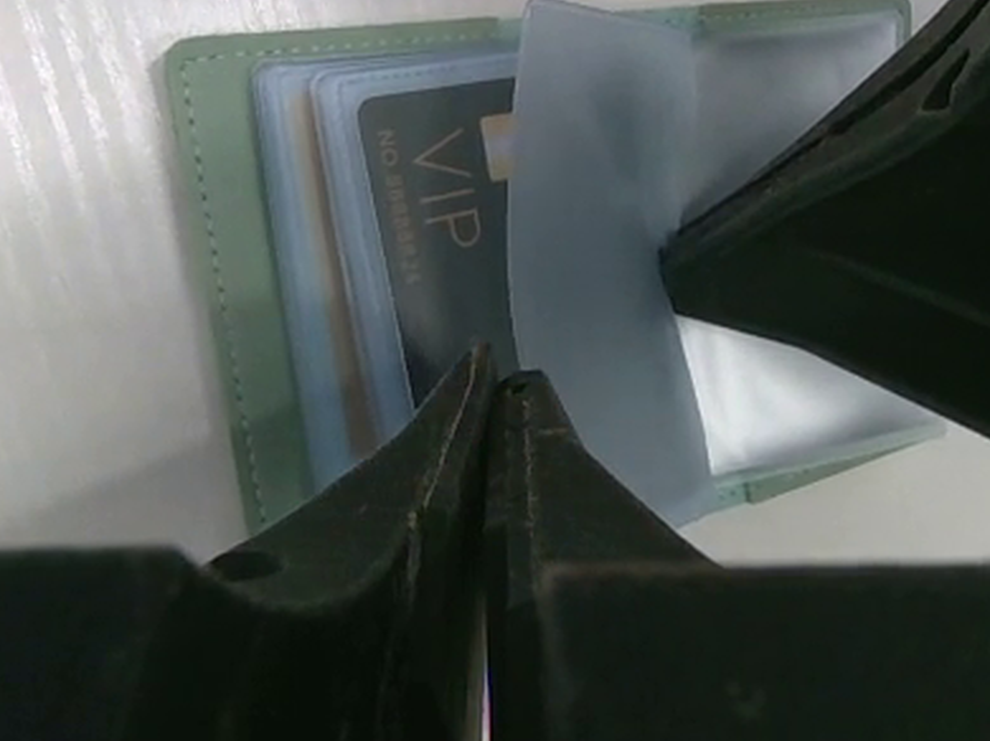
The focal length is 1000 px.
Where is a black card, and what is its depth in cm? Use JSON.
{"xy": [440, 140], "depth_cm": 16.9}
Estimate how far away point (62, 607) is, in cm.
3.3
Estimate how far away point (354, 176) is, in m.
0.164
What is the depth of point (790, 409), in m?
0.221
